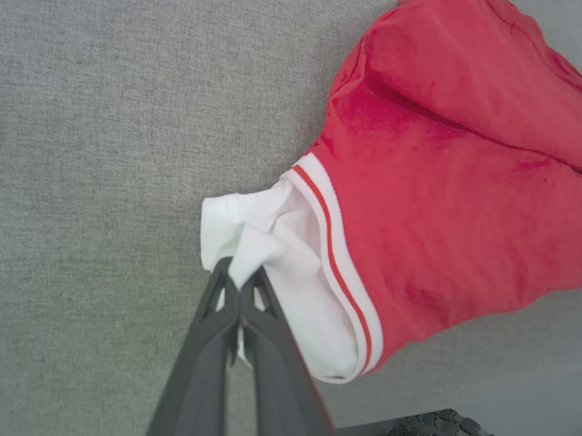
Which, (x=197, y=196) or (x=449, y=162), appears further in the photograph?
(x=449, y=162)

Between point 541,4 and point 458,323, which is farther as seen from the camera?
point 541,4

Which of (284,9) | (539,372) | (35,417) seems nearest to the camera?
(35,417)

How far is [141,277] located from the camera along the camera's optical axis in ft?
0.483

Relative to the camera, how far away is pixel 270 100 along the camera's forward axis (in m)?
0.176

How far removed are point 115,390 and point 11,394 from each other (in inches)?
1.69

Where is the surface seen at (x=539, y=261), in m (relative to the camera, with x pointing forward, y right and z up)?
(0.229, 0.156, -0.027)

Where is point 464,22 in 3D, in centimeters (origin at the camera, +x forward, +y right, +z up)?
(23.0, 11.4, 13.0)

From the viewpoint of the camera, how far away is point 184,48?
0.160 m

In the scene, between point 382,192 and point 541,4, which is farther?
point 541,4

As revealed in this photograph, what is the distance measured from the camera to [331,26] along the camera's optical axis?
19.4 centimetres

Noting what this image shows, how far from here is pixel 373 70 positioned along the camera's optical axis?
18.2cm

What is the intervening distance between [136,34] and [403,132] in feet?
0.501

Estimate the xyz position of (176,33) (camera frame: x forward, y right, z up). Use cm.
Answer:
(15.9, -5.7, 9.3)

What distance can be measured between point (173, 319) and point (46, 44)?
0.141 metres

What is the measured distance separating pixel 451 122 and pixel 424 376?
0.157 meters

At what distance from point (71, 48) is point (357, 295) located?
6.83 inches

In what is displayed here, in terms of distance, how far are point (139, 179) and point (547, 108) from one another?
0.274m

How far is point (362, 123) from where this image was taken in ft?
0.620

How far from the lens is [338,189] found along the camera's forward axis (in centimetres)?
17.1

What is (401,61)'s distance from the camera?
18.6cm

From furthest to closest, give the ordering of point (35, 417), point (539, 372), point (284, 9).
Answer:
1. point (539, 372)
2. point (284, 9)
3. point (35, 417)

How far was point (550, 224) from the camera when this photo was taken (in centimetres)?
23.6
